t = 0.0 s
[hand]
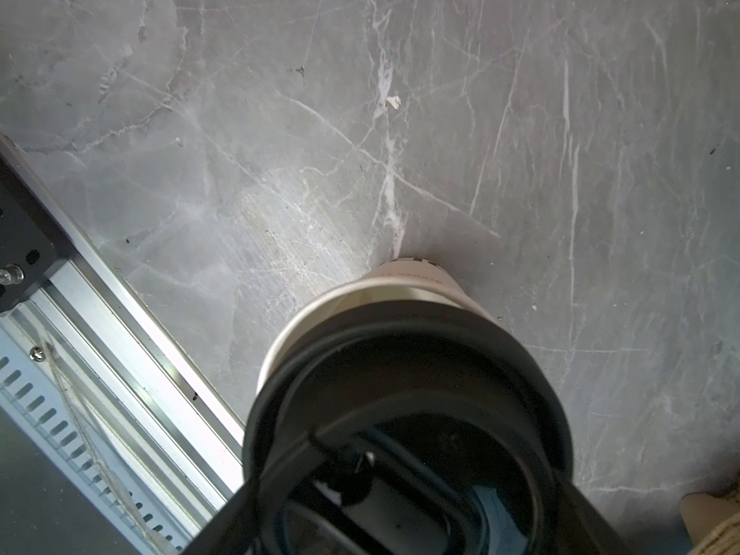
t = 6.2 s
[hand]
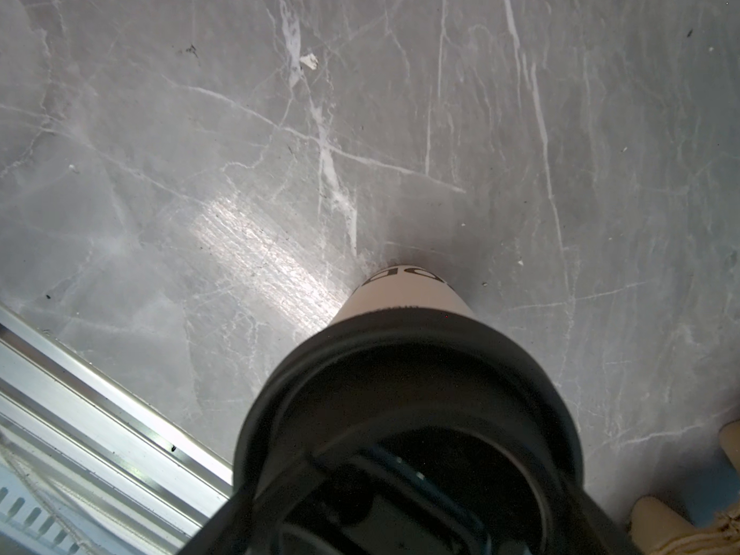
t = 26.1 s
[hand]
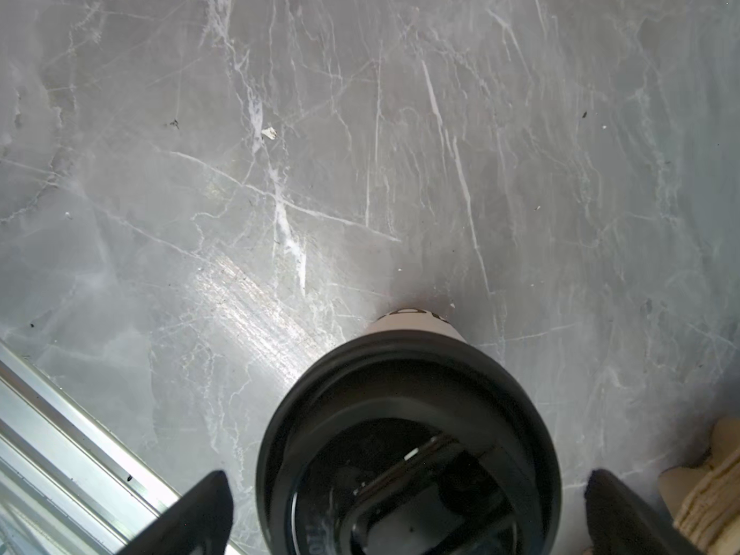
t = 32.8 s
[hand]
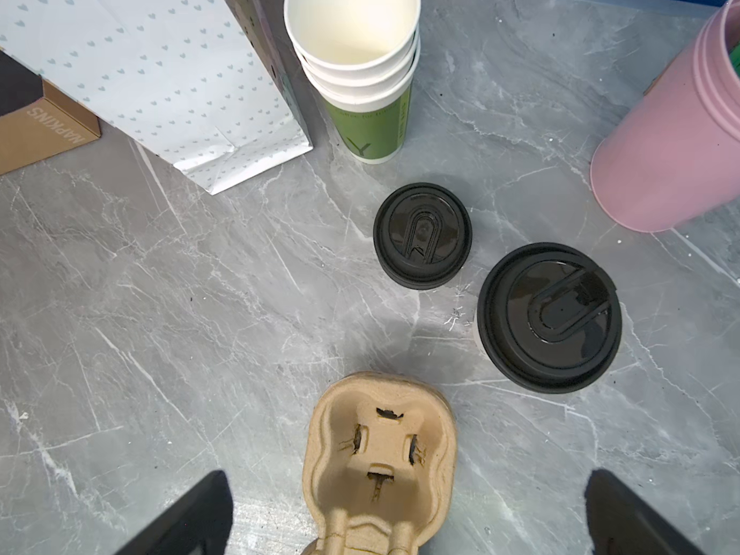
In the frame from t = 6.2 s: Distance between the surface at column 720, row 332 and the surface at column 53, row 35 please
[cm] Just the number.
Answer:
35.9
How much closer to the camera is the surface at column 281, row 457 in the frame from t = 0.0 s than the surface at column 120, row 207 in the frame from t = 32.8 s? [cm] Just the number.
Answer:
31.2
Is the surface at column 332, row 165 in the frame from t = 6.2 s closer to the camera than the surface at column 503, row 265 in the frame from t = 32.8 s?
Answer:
Yes.
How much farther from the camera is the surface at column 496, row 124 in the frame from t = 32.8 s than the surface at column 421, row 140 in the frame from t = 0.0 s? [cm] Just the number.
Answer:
16.5
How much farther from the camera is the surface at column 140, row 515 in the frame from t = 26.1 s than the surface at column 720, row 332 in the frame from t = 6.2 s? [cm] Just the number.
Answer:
6.8
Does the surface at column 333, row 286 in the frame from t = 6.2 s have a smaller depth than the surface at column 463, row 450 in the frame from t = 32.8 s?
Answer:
Yes.
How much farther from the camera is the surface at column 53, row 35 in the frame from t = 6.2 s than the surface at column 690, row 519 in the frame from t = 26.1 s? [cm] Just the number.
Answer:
2.6
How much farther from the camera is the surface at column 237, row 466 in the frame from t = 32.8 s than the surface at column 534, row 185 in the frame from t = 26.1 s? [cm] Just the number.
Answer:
13.7
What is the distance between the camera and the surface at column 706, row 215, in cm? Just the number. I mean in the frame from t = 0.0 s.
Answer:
18.1
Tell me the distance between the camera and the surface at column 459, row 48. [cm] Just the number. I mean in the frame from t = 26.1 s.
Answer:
19.0
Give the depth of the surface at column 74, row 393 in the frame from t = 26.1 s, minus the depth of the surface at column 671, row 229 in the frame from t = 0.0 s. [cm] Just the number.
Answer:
5.6
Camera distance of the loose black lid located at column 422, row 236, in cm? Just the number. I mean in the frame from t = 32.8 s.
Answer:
31.3
